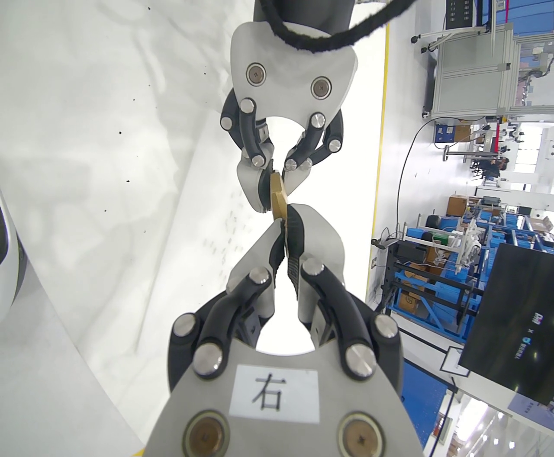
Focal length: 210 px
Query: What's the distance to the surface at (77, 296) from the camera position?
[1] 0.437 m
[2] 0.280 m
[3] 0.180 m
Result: 3
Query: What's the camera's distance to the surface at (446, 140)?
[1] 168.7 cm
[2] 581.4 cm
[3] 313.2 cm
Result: 3
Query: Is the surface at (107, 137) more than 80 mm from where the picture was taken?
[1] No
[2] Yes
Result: 2
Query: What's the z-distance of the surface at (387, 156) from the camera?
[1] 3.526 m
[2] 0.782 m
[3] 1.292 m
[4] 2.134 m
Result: 4
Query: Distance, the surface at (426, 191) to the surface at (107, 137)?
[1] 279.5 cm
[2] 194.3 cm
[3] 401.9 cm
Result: 3
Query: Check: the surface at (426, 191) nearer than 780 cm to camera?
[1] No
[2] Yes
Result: 2
